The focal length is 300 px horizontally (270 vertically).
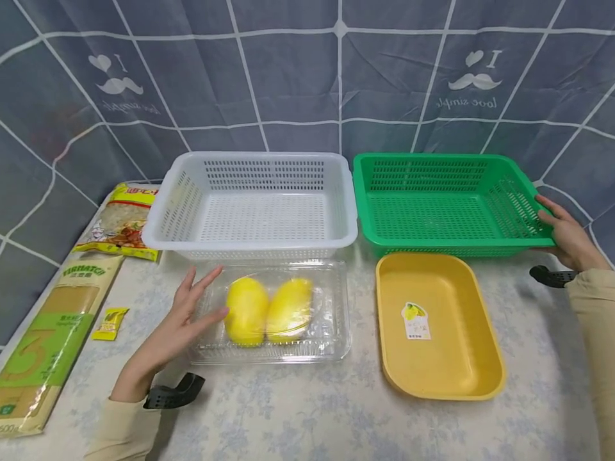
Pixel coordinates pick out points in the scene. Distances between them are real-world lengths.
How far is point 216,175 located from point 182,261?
21.7 cm

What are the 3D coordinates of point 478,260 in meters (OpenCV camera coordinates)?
(0.341, 0.066, 0.582)

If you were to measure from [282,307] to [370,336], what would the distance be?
0.498ft

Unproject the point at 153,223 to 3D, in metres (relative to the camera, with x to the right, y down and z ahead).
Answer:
(-0.252, -0.013, 0.516)

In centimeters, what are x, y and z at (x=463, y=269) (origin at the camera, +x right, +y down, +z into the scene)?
(26.4, 7.3, 49.5)

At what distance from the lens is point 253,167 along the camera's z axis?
651mm

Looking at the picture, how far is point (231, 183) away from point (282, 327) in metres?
0.381

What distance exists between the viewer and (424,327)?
0.484 meters

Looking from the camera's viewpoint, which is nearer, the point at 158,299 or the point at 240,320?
the point at 240,320

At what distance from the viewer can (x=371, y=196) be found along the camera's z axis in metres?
0.680

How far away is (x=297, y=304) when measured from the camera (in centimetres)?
45.9

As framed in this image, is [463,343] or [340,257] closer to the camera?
[463,343]

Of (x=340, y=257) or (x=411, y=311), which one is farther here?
(x=340, y=257)

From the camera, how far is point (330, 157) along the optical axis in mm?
633

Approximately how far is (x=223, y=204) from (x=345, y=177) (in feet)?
0.899

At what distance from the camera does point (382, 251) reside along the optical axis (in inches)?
22.86

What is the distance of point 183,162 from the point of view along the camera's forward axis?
61.3 centimetres

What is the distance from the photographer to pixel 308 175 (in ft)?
2.180

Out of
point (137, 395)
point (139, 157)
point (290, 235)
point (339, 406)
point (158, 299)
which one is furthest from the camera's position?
point (139, 157)

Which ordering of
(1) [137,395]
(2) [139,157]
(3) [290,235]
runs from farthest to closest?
(2) [139,157]
(3) [290,235]
(1) [137,395]

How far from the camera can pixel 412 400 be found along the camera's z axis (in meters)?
0.419

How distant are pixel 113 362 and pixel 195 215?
30.8cm

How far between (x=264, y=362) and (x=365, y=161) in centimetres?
45.7
